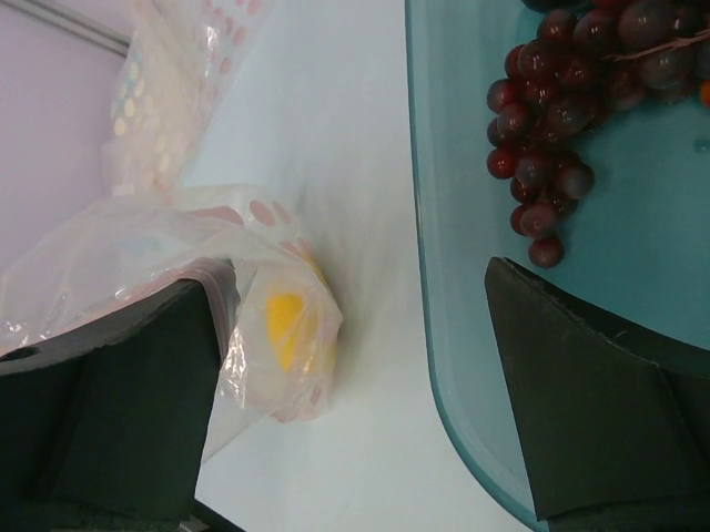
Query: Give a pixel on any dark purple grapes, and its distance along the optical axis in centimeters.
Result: (560, 100), 22 centimeters
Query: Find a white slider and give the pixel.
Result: I can't answer that: there isn't a white slider in the photo.
